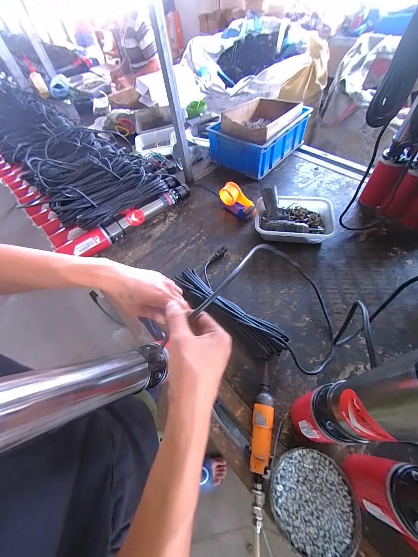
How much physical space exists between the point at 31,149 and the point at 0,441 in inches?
53.07

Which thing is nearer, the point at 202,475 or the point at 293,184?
the point at 293,184

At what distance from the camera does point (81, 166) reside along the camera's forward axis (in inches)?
35.88

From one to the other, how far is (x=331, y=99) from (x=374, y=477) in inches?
94.04

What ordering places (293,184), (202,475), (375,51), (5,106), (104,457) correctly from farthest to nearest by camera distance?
1. (375,51)
2. (5,106)
3. (202,475)
4. (293,184)
5. (104,457)

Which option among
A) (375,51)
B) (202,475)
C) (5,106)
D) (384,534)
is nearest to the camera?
(384,534)

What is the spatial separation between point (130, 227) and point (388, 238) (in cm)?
89.4

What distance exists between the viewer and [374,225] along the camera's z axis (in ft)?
2.503

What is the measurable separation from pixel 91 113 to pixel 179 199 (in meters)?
1.266

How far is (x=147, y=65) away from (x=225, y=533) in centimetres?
274.5

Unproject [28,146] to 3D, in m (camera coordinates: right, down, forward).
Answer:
(-0.882, -0.650, 1.052)

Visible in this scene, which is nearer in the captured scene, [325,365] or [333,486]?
[333,486]

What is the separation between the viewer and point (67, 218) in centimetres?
75.1

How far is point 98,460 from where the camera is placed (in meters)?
0.310

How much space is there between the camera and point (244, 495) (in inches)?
41.26

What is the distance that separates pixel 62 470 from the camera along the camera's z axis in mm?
257

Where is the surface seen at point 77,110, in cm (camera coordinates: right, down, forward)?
(-94.9, -122.8, 154.5)

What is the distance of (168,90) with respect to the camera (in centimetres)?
69.8

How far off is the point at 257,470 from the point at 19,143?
5.137 feet

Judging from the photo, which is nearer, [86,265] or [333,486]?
[86,265]

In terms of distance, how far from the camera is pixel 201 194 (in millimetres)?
934

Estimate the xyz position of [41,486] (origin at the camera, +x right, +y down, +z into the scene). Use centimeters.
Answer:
(-16.5, 20.2, 23.2)

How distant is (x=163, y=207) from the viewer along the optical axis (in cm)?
85.5
